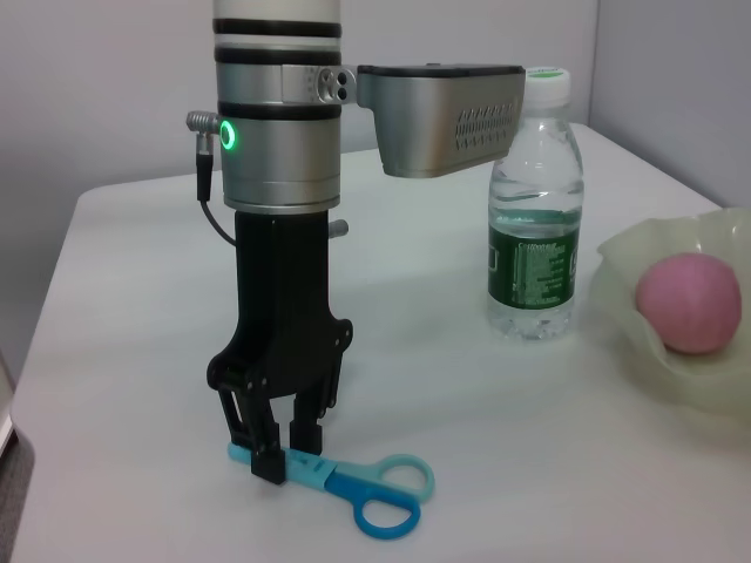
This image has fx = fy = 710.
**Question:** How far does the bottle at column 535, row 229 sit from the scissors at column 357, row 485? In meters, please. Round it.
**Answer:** 0.19 meters

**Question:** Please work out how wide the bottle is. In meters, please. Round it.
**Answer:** 0.06 meters

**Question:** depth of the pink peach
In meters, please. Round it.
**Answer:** 0.45 meters

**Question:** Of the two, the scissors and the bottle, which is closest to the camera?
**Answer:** The scissors

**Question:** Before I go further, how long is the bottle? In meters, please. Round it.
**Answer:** 0.18 meters

